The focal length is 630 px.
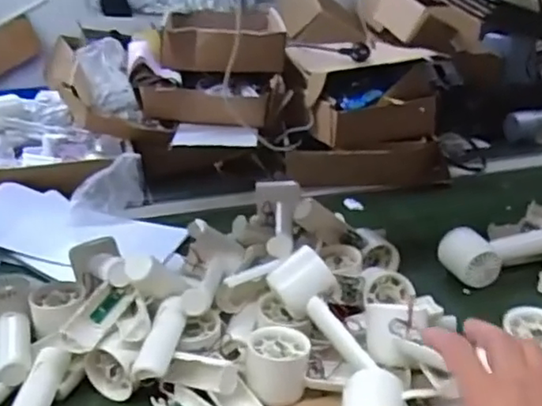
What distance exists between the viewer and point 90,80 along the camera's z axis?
3.607 feet

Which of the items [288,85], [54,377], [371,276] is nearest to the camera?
[54,377]

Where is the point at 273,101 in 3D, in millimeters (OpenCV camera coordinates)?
(5, -167, 1035)

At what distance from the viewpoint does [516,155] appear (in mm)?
1172

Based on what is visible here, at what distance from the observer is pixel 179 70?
1029 mm

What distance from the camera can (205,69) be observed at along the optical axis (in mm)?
1036

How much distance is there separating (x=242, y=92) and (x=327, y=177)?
205mm

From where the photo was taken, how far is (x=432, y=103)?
1033mm

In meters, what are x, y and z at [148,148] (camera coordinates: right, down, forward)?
(-0.204, -0.091, 1.057)

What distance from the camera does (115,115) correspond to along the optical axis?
40.00 inches

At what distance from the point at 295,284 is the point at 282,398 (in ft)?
0.355

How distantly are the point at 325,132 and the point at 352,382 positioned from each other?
53.3 centimetres

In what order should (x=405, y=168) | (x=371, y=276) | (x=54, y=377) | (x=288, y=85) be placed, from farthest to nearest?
(x=288, y=85), (x=405, y=168), (x=371, y=276), (x=54, y=377)

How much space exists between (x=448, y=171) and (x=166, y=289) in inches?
23.39

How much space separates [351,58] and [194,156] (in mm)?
311

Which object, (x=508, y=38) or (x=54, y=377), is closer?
(x=54, y=377)

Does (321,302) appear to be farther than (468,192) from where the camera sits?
No

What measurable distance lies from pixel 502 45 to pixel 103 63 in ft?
2.584

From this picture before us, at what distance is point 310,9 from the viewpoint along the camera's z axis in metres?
2.696

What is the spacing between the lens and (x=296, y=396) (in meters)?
0.577

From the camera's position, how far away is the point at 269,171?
1034mm

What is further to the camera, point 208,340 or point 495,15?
point 495,15

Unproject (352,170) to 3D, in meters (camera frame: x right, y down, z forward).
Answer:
(0.128, -0.051, 0.985)
